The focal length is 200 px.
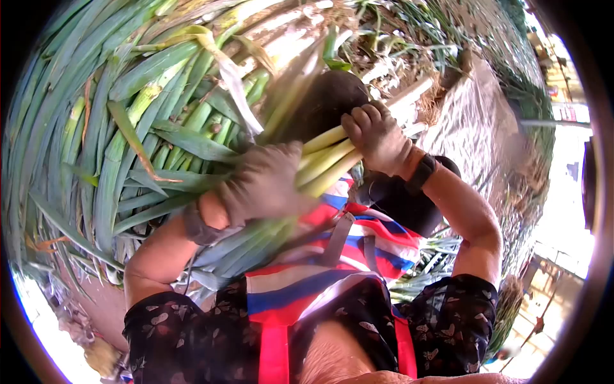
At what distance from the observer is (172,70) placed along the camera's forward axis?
0.619ft

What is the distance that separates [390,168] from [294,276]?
0.222 meters

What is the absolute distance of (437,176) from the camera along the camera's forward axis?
26.2 cm

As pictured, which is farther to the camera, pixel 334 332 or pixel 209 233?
pixel 209 233

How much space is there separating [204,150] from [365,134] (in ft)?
0.805

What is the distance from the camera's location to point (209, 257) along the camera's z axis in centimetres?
30.6

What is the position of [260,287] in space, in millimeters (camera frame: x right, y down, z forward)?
(-46, 121, 212)

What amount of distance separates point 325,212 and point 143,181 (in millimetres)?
306

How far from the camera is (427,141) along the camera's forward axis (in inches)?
31.39

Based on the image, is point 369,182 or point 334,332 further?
point 369,182

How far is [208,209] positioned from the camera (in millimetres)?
212

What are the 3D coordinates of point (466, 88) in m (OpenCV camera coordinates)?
(1.026, -0.601, 0.745)

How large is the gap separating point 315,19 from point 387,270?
537 mm

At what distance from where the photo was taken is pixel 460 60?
707mm

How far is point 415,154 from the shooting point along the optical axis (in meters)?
0.278

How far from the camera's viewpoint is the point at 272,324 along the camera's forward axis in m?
0.156

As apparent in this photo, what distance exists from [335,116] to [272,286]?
28.8 centimetres

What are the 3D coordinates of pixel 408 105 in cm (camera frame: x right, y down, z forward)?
(22.2, -16.4, 32.7)

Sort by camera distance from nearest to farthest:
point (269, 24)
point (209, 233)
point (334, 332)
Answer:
1. point (334, 332)
2. point (209, 233)
3. point (269, 24)

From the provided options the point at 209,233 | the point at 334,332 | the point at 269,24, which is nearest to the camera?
the point at 334,332

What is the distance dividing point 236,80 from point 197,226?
206mm

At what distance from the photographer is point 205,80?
0.825 feet
